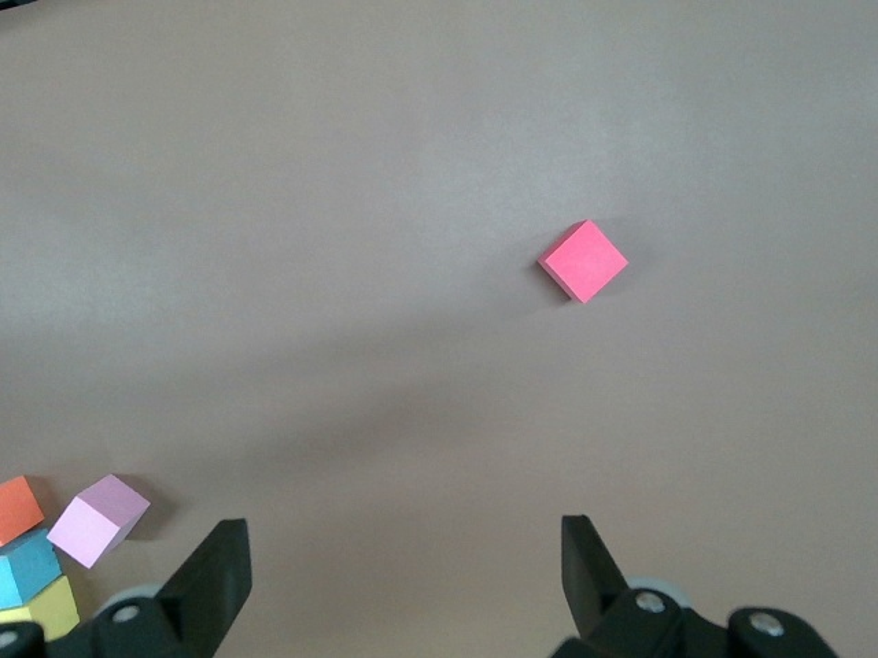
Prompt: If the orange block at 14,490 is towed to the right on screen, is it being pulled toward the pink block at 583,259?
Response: Yes

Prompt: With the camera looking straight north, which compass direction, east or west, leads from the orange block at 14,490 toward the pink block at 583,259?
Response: East

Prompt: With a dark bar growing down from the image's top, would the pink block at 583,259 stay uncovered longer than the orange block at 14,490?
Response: No

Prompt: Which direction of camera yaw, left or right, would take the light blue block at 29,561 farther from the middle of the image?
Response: Right

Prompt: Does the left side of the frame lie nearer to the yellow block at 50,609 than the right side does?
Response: Yes

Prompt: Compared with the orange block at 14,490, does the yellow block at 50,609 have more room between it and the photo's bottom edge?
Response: No

